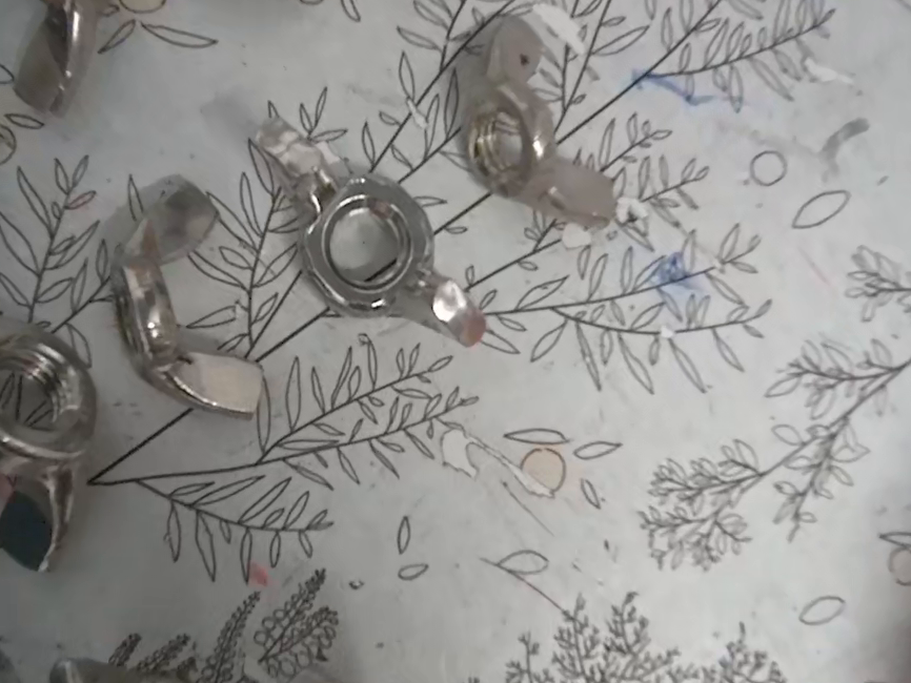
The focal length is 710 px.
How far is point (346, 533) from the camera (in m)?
0.112
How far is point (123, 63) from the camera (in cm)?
11.2
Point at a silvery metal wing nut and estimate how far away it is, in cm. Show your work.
Location: (403, 289)
Endpoints: (305, 270), (419, 205)
Span in pixels = sqrt((419 - 305)^2 + (270 - 205)^2) = 131 px
True span: about 2.0 cm
Distance from the camera = focal length * true span / span in pixels = 710 * 2.0 / 131 = 10.8 cm
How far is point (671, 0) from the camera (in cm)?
12.1
